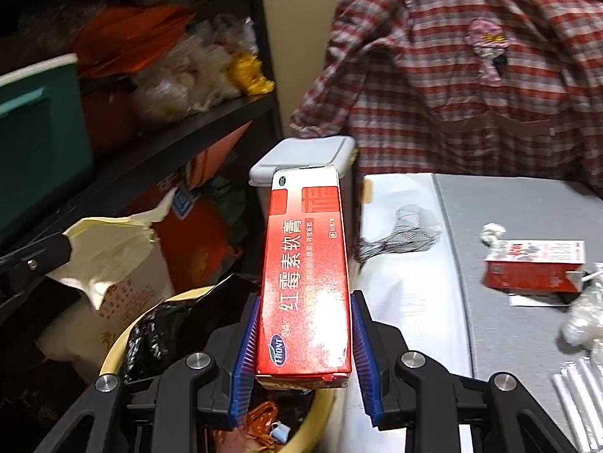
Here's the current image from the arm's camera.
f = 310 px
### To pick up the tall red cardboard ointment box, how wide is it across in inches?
Somewhere near 1.3 in.

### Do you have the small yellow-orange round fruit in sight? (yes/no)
No

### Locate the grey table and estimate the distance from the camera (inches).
column 534, row 209, 17.0 in

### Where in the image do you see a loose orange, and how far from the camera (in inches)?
I can't tell, because I don't see any loose orange.

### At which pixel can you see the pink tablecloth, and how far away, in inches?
I can't see the pink tablecloth here.

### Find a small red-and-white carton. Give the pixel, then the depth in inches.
column 534, row 267, 10.4 in

